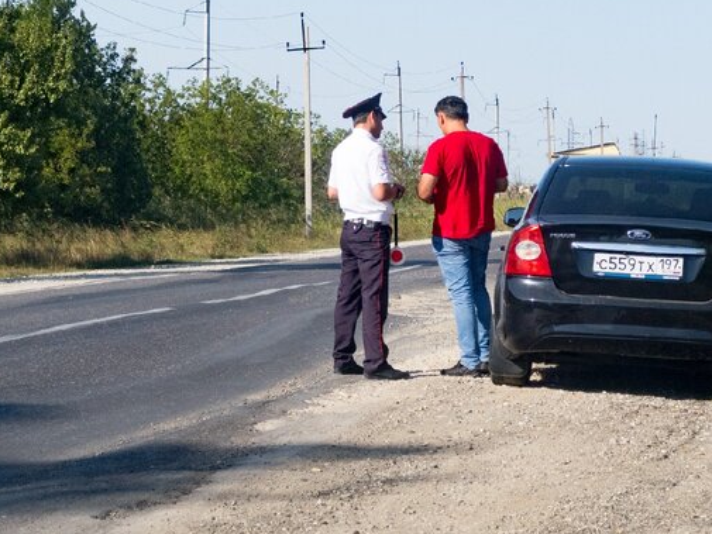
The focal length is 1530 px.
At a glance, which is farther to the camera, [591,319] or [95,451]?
[591,319]

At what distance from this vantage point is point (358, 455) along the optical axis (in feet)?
26.0

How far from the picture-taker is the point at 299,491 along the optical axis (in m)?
7.02

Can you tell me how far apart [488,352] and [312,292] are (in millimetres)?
10318

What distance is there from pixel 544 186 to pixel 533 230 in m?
0.69

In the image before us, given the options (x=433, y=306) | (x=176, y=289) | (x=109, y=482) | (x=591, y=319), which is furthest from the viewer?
(x=176, y=289)

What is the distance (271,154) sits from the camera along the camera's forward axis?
2827 inches

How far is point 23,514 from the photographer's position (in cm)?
659

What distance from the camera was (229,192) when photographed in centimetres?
6535

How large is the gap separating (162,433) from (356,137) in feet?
10.1

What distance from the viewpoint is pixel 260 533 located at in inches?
243

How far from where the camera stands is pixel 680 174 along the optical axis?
34.4 feet

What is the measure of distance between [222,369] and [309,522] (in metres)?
5.62

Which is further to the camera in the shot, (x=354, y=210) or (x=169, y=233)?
(x=169, y=233)

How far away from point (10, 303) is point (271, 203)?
164 ft

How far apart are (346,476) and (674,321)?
9.85ft

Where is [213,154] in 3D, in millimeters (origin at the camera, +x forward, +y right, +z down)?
(65596, -6037, -4822)

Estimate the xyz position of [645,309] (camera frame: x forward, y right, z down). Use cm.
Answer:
(950, 181, 27)

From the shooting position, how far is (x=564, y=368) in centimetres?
1156

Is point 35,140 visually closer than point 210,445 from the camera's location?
No

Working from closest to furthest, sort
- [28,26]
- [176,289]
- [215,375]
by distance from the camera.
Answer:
[215,375] < [176,289] < [28,26]

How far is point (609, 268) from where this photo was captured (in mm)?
9617

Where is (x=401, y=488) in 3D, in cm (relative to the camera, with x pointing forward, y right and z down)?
(706, 21, 100)
